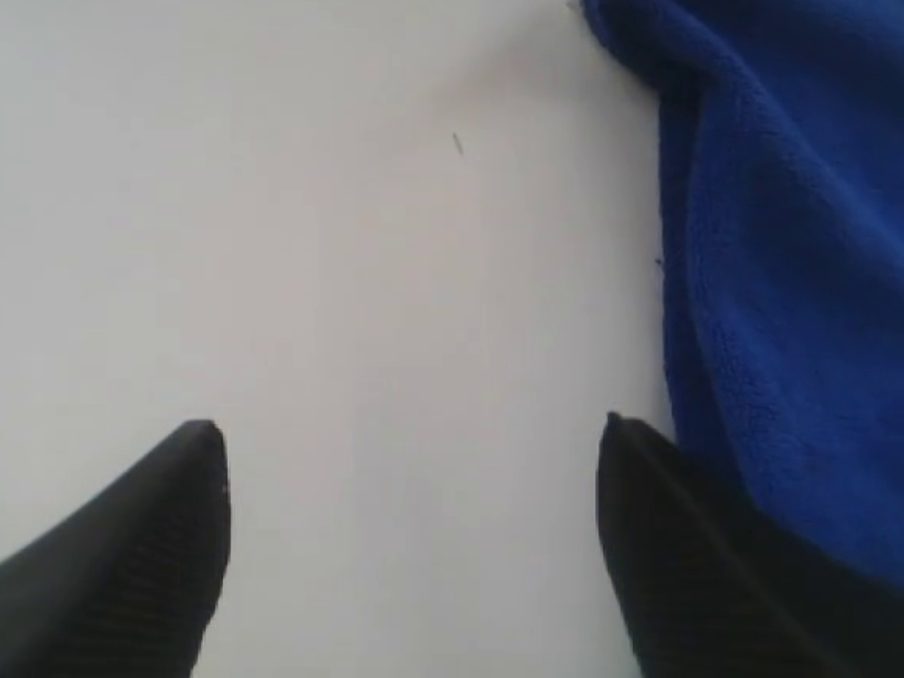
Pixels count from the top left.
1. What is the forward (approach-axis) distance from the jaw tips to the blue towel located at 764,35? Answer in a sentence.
The along-axis distance from the fingertips to the blue towel located at 764,35 works out to 12.4 cm.
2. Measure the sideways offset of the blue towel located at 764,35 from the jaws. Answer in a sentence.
The left/right gap between the gripper fingers and the blue towel located at 764,35 measures 9.9 cm to the right.
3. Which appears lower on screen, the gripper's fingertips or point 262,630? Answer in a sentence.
In the photo, point 262,630 appears lower than the gripper's fingertips.
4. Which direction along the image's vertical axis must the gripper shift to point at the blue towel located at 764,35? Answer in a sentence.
In this camera frame, the fingers aim at the blue towel located at 764,35 once they move up.
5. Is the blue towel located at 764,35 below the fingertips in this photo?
No.
